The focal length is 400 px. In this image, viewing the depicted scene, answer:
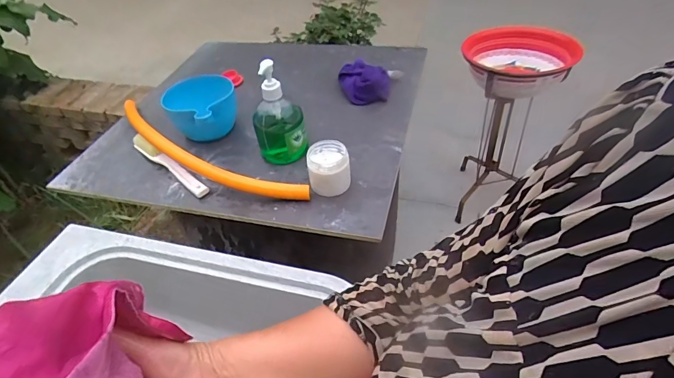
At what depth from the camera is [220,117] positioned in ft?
2.431

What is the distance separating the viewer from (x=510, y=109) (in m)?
1.535

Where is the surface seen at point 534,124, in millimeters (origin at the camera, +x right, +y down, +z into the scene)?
(780, -253, 1612)

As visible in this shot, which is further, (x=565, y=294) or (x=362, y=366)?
(x=362, y=366)

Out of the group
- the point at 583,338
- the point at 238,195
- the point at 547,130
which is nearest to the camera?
the point at 583,338

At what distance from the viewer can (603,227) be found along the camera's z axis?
7.26 inches

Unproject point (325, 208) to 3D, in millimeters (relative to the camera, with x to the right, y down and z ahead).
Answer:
(-19, 30, 621)

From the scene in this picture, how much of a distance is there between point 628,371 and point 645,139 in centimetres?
10.2

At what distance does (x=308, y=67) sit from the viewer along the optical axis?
3.204ft

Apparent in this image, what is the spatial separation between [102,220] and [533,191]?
6.114 ft

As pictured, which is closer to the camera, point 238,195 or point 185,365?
point 185,365

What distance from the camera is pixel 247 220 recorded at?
619mm

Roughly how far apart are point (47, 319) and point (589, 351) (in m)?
0.272

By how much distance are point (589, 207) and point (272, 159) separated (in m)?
0.572

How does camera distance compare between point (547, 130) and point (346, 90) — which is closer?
point (346, 90)

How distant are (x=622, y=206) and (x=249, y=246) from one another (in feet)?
2.125

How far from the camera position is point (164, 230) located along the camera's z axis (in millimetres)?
1195

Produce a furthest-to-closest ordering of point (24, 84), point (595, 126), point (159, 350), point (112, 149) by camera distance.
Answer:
point (24, 84)
point (112, 149)
point (159, 350)
point (595, 126)

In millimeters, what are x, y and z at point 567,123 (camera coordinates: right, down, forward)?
(945, -268, 1680)

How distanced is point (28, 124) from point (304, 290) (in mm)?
2245

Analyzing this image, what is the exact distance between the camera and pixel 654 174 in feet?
0.587

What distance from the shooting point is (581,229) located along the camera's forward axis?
0.191 meters

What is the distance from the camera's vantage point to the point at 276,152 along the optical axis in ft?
2.327
